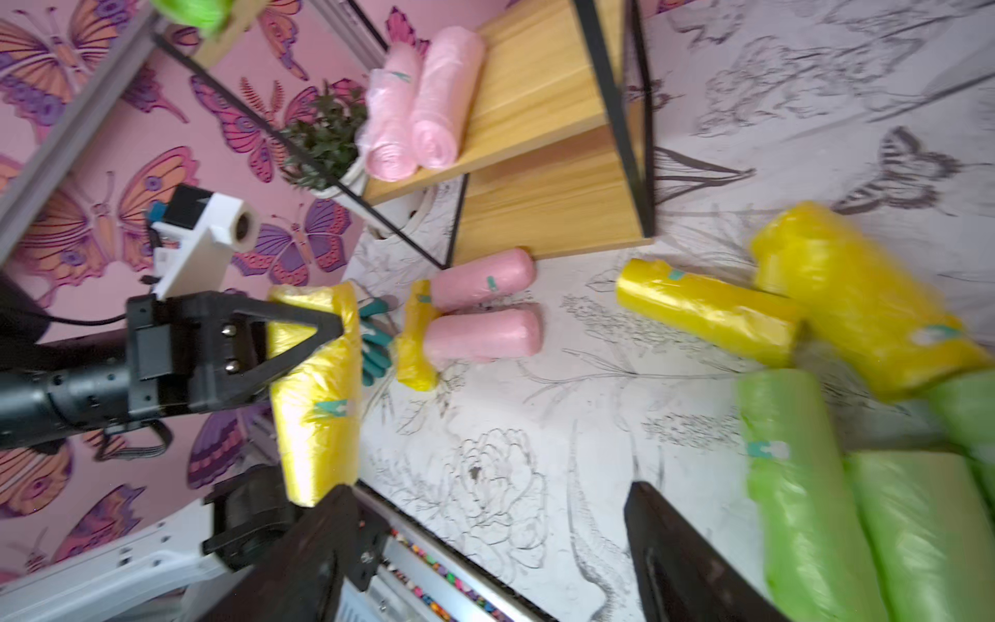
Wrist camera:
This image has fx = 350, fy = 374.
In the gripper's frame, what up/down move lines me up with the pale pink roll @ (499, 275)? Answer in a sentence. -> The TCP, moving up or down in gripper coordinates to center on the pale pink roll @ (499, 275), needs to go 0.073 m down.
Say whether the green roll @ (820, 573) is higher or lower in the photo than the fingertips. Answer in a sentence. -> In the photo, the green roll @ (820, 573) appears lower than the fingertips.
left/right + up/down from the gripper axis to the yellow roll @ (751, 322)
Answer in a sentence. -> In the gripper's frame, pointing the fingers straight at the yellow roll @ (751, 322) calls for a shift of 0.197 m right and 0.041 m down.
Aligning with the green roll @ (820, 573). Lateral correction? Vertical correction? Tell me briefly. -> 0.194 m right and 0.136 m down, then it's aligned.
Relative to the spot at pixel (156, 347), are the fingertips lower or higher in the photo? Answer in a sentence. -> In the photo, the fingertips appear lower than the spot at pixel (156, 347).
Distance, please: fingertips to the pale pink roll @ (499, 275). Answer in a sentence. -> The gap is 0.345 m.
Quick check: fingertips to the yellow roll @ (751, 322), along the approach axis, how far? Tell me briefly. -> Around 0.170 m to go.
